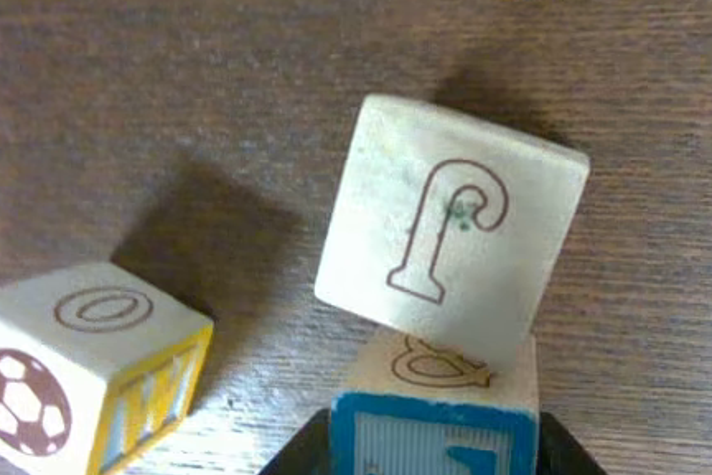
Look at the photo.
Input: Across and up/down, how far is the yellow-sided cube at (x=83, y=345) from where the TCP is pointing? In cm, please. A rough figure will do. Don't use digits.
Output: left six centimetres; up two centimetres
Input: how do i move the hand so it points straight at the blue-faced cube at (x=434, y=419), left/right and up/down
In cm, please. A rough figure will do. Don't use digits.
Output: right zero centimetres; up two centimetres
Input: In the gripper's own frame, what is the left/right and up/down move toward the square-set tan block at (x=460, y=188)? In cm, please. A rough figure will do. Don't use digits.
Output: right zero centimetres; up five centimetres
Input: Can you tell how far the blue-faced cube at (x=434, y=419) is from the camera? In cm, please. A rough figure will do. Don't use digits.
Output: seven centimetres
